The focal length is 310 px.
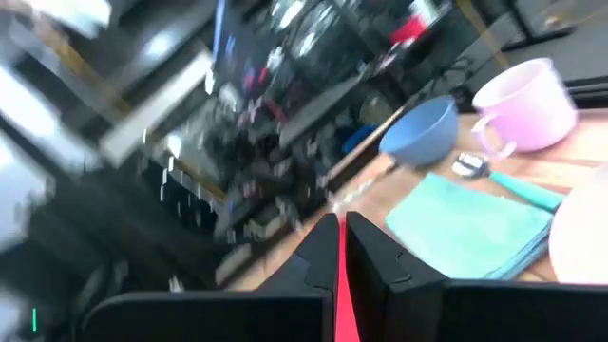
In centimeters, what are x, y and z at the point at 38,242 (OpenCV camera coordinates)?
(-77.6, 20.5, 87.2)

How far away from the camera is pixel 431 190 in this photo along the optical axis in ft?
1.59

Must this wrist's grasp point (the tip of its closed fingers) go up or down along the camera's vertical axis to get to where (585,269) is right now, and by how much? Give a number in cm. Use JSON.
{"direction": "down", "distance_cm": 6.1}

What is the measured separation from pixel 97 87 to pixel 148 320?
364.9cm

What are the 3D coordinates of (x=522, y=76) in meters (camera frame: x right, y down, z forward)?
(0.276, -0.122, 0.397)

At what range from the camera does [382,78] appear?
2.29m

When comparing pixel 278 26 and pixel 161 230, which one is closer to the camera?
pixel 161 230

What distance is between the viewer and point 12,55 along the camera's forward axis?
8.861ft

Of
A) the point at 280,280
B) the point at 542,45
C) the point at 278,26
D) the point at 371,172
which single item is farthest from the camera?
the point at 278,26

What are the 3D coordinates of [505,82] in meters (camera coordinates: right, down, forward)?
(0.259, -0.118, 0.406)

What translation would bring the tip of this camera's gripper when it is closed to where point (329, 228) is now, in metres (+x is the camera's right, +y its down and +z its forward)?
(-0.005, -0.002, -0.020)

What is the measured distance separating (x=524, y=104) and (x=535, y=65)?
74 mm

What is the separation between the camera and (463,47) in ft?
10.82

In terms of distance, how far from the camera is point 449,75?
327.4cm

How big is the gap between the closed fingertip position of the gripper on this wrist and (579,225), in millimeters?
290

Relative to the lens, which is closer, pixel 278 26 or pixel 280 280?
pixel 280 280

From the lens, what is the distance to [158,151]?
10.805ft

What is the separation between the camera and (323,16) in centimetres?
339.5

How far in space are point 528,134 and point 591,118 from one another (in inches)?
3.00

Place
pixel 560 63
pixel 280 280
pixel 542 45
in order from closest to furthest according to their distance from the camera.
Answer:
pixel 280 280 → pixel 560 63 → pixel 542 45

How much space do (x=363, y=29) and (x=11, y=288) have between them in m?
3.49

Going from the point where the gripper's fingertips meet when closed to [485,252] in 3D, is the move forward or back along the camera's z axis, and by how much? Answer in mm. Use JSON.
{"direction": "forward", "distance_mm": 215}

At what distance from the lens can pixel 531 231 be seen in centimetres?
30.5

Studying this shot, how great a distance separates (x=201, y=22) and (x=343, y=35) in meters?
1.51

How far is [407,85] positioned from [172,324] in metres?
3.64

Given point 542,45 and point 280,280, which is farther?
point 542,45

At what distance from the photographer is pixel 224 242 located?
76.9cm
